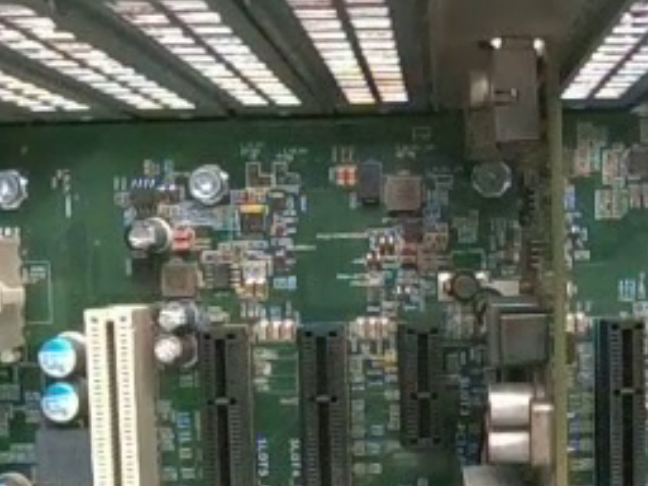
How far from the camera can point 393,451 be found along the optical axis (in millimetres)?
207

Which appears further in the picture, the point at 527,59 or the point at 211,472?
the point at 211,472

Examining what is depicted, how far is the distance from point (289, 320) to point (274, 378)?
0.041 feet

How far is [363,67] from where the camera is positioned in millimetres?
161

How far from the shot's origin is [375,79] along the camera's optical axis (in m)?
0.170

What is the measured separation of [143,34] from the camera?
5.31 inches

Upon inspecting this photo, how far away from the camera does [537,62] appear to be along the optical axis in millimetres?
141

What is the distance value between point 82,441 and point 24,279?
0.118 feet

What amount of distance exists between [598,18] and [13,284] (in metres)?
0.134

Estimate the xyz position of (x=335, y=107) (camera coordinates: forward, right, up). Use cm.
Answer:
(20.1, 0.3, 2.6)

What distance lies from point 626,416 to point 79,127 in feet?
0.419

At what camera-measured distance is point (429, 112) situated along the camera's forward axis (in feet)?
0.673

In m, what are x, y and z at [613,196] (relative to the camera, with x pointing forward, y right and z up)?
(0.202, 0.060, 0.010)

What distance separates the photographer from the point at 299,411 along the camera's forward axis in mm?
207

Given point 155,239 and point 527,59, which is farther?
point 155,239

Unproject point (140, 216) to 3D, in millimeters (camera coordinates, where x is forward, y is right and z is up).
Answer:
(214, -37, 5)

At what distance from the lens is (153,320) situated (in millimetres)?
208

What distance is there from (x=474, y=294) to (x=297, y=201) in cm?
4.1

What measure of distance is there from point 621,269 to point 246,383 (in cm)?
8.1

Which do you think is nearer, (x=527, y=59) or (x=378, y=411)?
(x=527, y=59)

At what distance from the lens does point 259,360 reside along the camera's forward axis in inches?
8.27
